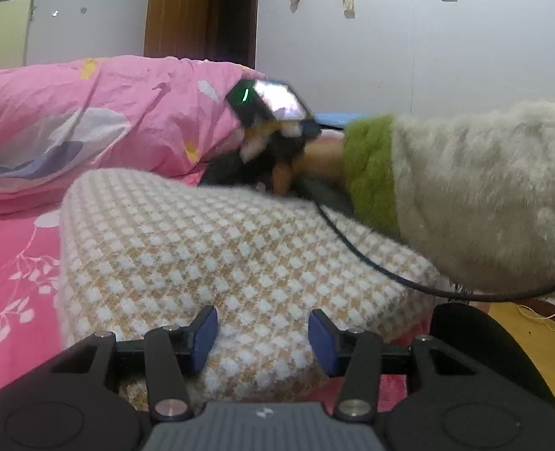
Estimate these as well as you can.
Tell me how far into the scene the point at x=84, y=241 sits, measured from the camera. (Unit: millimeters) 161 mm or so.
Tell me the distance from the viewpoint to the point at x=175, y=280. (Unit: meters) Approximately 0.144 m.
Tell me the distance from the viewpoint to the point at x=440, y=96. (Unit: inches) Roughly 48.9 in from the viewpoint.
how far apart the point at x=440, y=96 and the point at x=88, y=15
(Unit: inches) Straight line: 106.8 in.
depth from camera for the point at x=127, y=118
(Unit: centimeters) Somewhere near 50.3 cm.
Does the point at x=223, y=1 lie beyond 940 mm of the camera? yes
